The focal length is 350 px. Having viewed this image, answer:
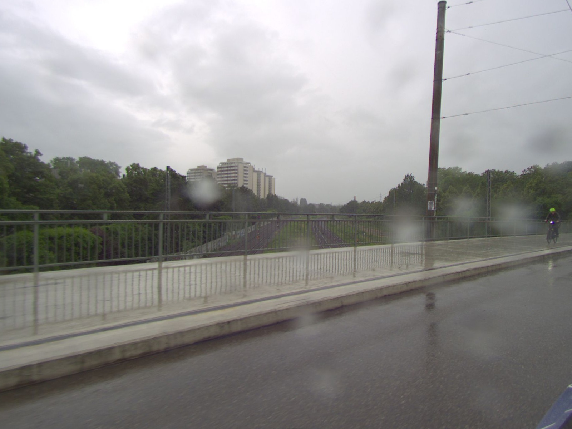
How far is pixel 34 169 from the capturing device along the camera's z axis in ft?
150

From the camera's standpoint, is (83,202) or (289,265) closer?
(289,265)

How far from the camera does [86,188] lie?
5495 centimetres

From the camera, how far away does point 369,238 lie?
13473mm

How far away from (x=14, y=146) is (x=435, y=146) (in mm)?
47914

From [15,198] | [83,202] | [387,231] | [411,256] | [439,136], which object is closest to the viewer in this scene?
[411,256]

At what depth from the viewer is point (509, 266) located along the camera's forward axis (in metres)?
10.4

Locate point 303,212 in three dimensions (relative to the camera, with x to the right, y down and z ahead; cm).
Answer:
(57, -7, 1141)

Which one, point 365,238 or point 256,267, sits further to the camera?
point 365,238

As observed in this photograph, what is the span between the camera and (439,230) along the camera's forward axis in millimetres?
17013

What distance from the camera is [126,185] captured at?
7133cm

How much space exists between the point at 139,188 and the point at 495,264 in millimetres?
73264

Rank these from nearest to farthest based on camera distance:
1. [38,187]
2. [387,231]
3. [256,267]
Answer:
[256,267], [387,231], [38,187]

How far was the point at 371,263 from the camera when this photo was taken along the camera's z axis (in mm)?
8966

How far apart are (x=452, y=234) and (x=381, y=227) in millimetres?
6131

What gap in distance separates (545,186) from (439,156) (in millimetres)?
69585

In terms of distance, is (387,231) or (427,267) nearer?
(427,267)

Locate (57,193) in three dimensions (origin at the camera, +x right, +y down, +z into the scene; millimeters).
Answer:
(-29381, -2551, 46468)

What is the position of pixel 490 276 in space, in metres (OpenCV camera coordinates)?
(5.01, 1.47, 8.57)

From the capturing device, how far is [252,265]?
8.32m

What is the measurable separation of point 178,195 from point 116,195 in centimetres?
1236

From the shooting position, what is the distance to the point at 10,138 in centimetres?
4365

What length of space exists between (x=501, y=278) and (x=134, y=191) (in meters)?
72.9
